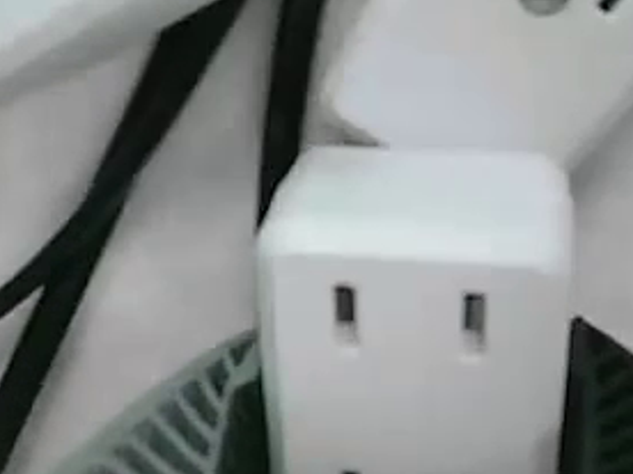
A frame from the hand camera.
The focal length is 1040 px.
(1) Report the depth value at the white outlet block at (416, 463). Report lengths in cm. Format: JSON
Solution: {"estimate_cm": 11.1}
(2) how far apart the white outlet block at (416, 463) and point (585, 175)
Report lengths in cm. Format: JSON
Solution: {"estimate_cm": 3.7}
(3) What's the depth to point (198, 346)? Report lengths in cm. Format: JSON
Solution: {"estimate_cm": 12.8}
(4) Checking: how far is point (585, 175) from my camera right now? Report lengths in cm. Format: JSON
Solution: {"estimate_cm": 11.7}
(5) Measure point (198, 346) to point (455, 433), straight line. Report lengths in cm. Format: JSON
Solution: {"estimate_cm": 3.5}
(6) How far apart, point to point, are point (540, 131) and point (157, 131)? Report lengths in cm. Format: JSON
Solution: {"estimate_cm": 4.3}
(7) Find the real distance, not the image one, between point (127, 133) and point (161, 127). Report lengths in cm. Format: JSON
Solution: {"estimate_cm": 0.4}
